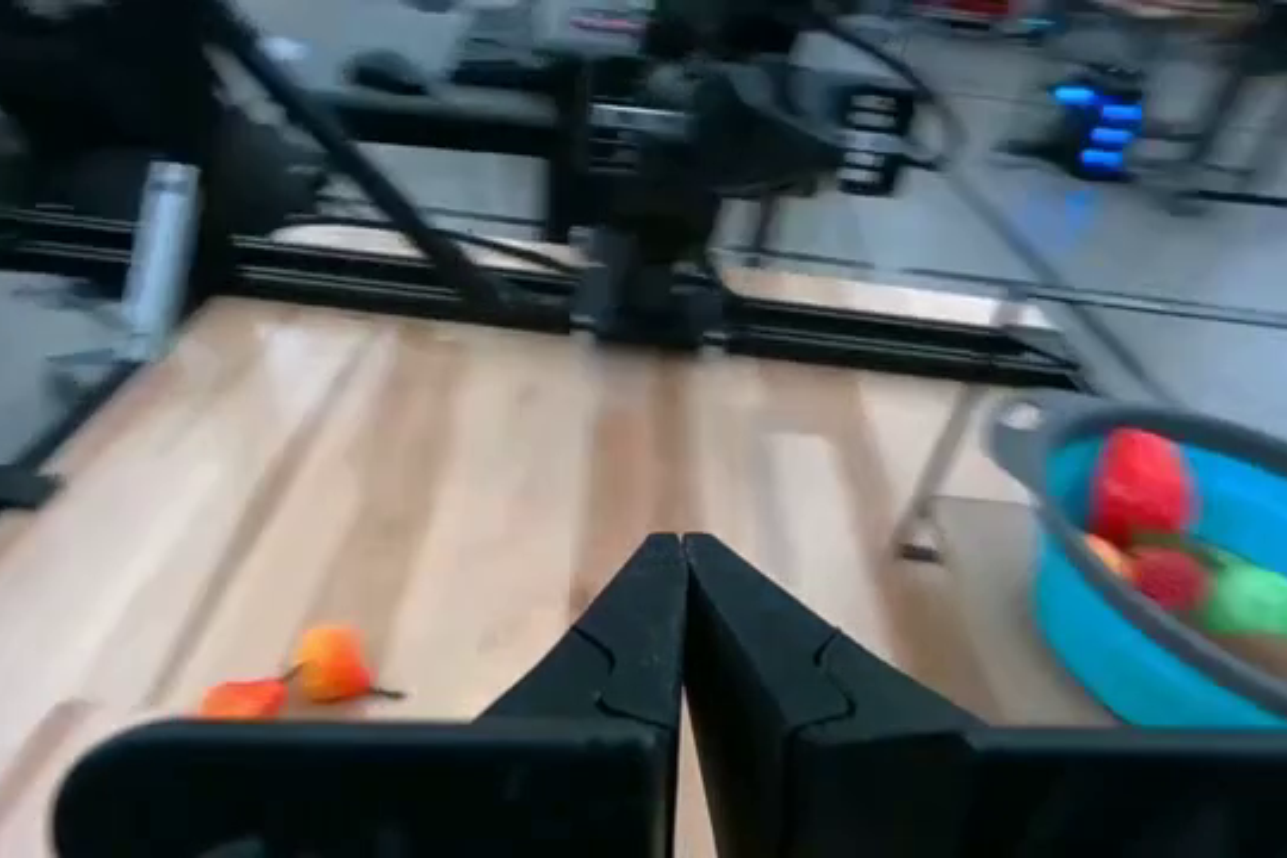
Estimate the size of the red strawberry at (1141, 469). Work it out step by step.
True span ~ 4.9 cm
Opposite edges: (1141, 432), (1141, 530)
Span in pixels = 530 - 432 = 98 px
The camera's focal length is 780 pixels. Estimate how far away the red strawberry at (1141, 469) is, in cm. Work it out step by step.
Depth = focal length * true span / span in pixels = 780 * 4.9 / 98 = 39.0 cm
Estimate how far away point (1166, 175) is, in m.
3.96
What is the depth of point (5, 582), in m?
0.39
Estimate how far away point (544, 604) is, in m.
0.42
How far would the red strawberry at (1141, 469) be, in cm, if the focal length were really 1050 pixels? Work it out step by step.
Depth = focal length * true span / span in pixels = 1050 * 4.9 / 98 = 52.5 cm
